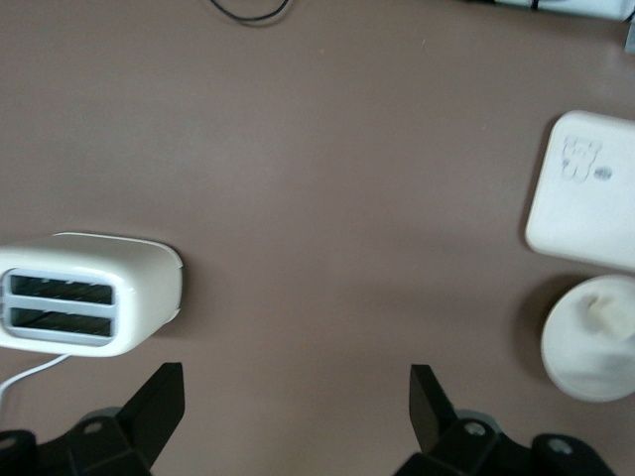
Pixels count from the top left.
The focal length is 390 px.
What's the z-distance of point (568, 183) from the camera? 60.6 centimetres.
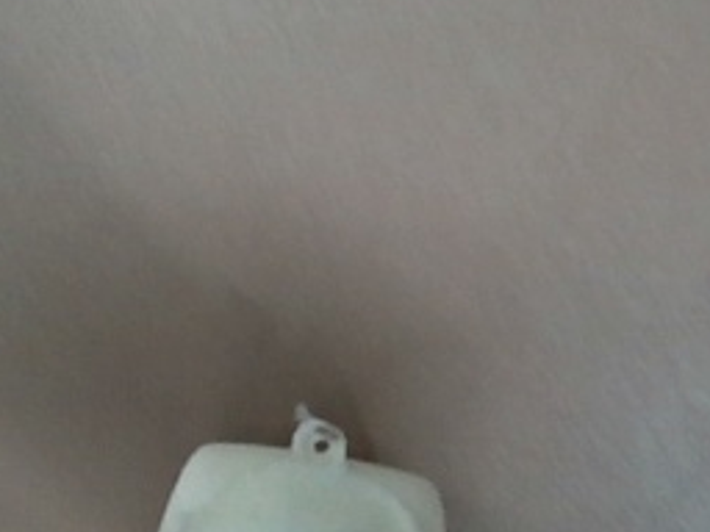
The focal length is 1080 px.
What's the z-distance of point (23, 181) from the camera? 15.0 centimetres.
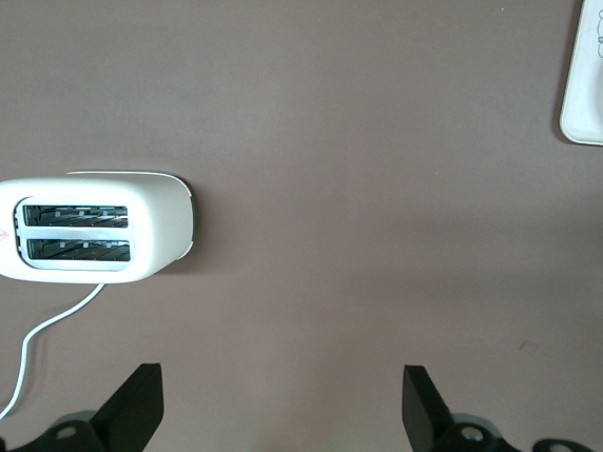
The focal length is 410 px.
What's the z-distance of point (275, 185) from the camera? 63.2 centimetres.
